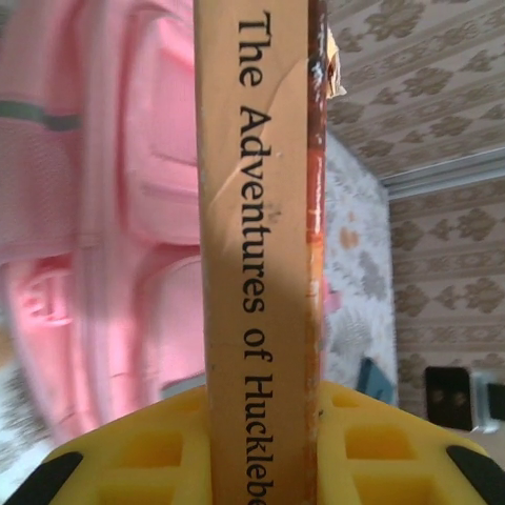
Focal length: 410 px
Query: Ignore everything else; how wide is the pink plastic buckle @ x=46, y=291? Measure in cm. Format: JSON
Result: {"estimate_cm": 2.5}
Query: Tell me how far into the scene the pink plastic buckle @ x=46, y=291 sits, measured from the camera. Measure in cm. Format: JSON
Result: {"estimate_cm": 23.3}
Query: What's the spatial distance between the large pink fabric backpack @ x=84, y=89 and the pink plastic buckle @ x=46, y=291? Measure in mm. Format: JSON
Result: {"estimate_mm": 123}
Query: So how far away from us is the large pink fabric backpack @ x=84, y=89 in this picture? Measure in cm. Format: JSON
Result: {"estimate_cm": 24.7}
